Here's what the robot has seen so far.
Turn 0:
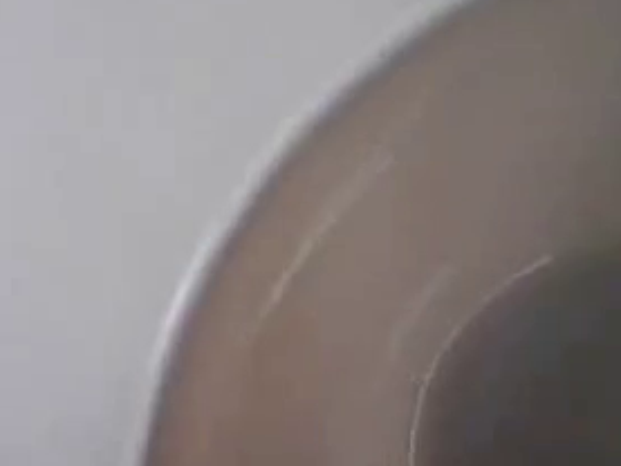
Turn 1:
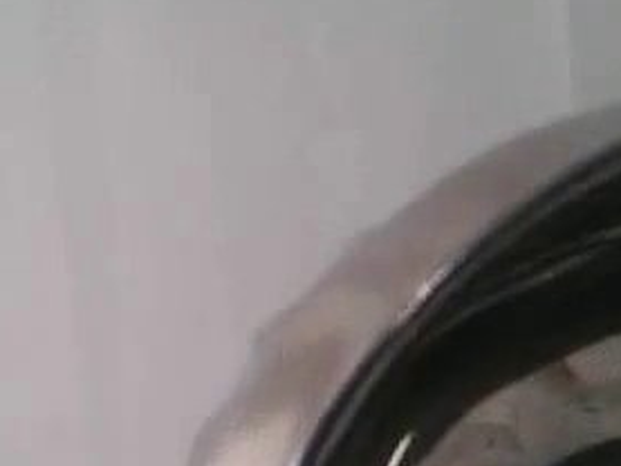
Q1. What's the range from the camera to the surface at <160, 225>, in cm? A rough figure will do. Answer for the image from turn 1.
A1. It's about 43 cm away.

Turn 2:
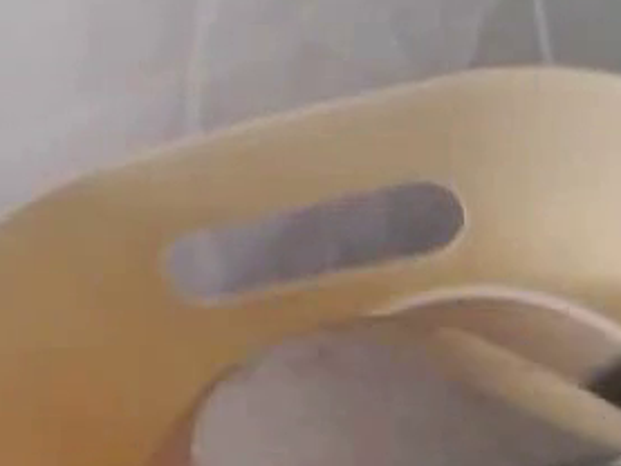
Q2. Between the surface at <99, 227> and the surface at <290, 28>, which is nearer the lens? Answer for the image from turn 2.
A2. The surface at <99, 227> is nearer.

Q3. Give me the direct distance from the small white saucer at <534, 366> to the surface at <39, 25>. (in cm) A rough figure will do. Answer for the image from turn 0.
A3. The distance is about 8 cm.

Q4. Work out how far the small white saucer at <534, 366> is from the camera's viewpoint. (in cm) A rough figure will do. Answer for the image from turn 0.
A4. About 15 cm.

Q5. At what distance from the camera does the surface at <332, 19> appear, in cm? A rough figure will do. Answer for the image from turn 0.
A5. It's about 15 cm away.

